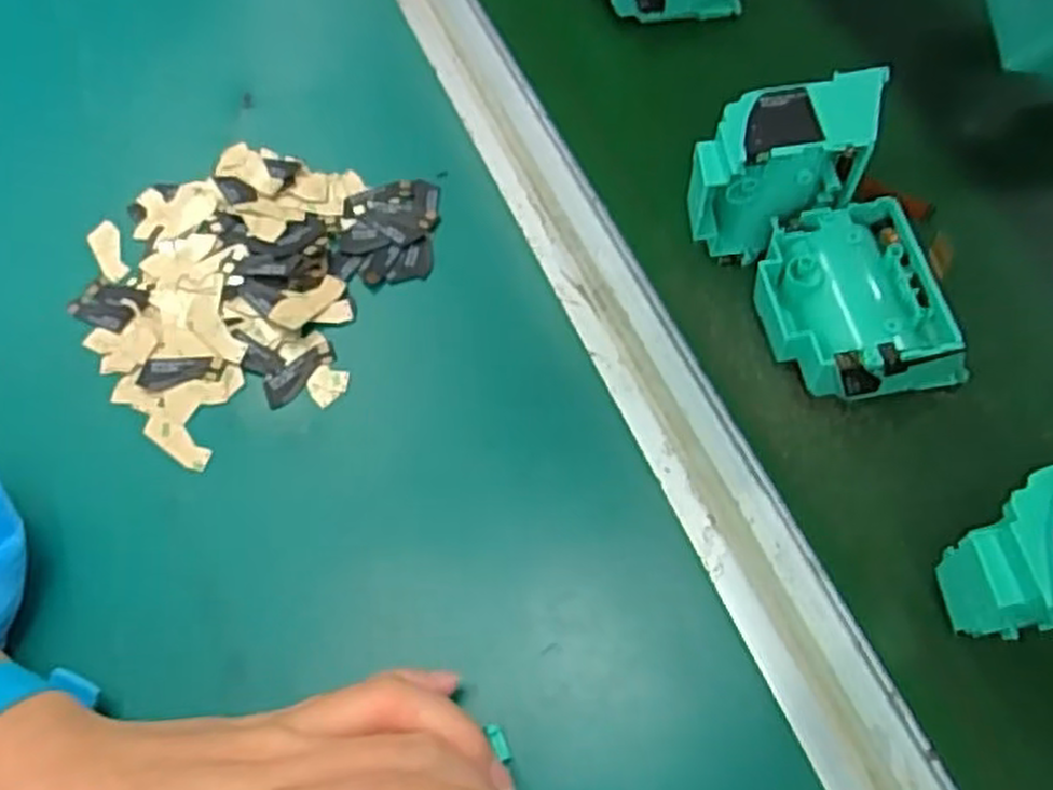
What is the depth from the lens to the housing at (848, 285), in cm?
36.1
